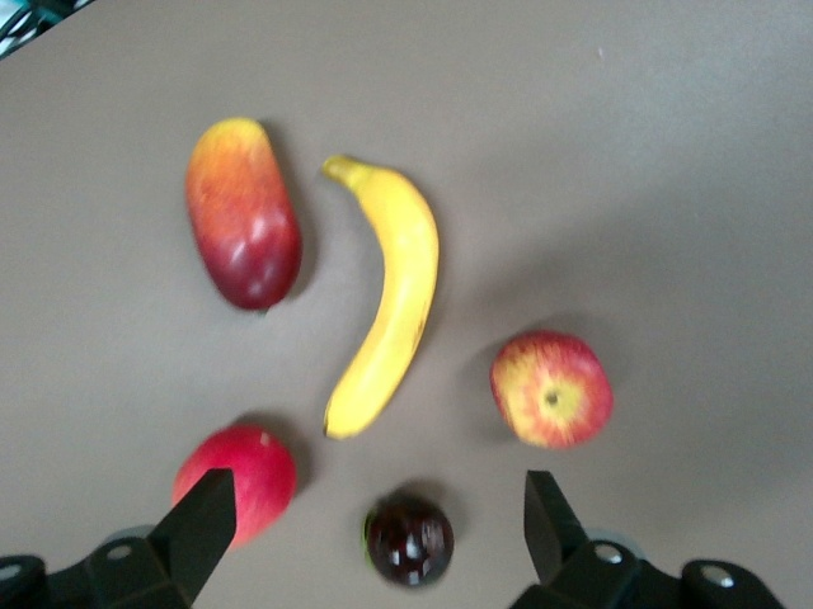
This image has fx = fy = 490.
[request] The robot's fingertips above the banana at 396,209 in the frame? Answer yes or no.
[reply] No.
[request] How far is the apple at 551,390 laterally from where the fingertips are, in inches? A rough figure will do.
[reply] Right 4 in.
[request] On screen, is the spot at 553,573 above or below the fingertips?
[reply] Below.
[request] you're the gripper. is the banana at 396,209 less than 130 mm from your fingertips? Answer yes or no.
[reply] No.
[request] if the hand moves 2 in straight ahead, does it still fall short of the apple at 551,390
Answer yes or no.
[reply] Yes.
